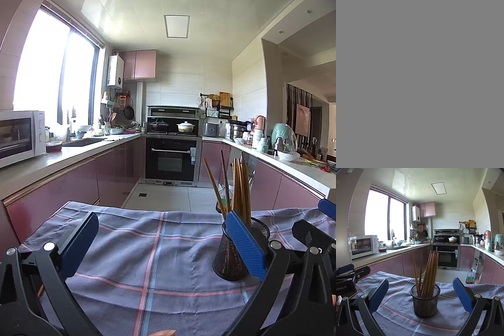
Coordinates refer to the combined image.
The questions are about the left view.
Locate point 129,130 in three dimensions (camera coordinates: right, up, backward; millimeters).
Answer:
(-563, 554, -2271)

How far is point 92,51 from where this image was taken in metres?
1.701

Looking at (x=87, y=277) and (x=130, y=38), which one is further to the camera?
(x=130, y=38)

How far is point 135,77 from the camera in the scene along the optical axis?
92.61 inches

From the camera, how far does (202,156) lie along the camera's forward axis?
2.359 metres

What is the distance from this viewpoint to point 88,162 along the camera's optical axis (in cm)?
90.7

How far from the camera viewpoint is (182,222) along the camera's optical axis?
405mm

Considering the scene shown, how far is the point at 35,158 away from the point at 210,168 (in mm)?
2243

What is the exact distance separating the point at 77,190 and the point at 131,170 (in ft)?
4.068

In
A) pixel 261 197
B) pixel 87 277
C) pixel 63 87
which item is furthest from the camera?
pixel 63 87

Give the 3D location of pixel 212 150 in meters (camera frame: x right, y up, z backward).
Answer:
(0.669, 0.260, -2.317)

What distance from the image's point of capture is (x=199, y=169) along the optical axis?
2.427m

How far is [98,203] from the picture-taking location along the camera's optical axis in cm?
107.9

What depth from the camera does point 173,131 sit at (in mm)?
2565

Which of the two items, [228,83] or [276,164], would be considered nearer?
[276,164]

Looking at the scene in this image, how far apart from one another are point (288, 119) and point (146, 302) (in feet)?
12.753

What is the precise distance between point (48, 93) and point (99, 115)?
0.967 m
